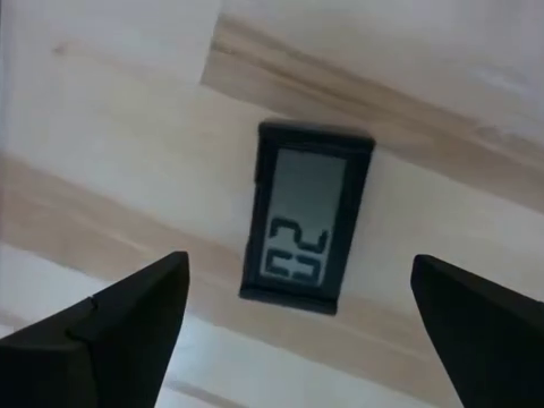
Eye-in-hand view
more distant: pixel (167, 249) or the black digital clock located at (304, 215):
Pixel (167, 249).
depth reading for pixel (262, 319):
0.15 meters.
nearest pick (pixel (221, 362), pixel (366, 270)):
Pixel (366, 270).
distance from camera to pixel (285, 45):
0.12 meters.
